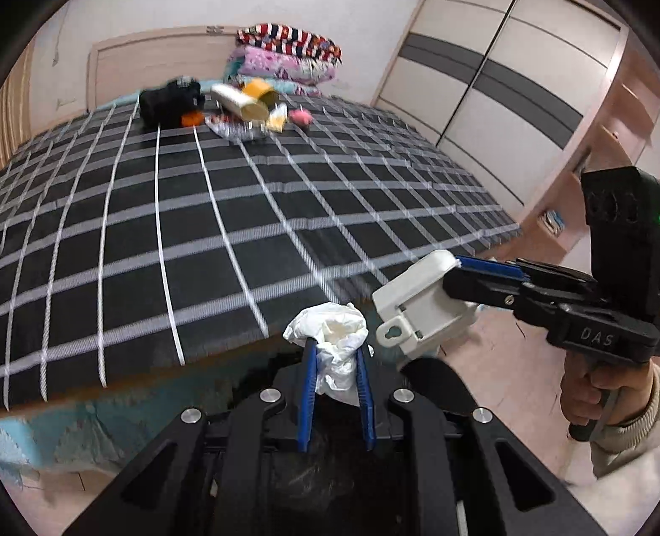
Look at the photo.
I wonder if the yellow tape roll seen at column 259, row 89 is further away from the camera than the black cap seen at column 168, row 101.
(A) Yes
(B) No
(A)
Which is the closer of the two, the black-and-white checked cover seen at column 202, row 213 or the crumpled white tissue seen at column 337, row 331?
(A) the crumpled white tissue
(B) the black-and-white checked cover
(A)
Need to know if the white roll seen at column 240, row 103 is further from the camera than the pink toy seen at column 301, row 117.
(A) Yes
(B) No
(B)
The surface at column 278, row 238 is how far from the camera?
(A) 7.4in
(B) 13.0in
(A)
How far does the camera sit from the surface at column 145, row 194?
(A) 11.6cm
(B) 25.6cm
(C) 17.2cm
(C)
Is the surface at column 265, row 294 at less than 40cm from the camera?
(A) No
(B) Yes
(B)
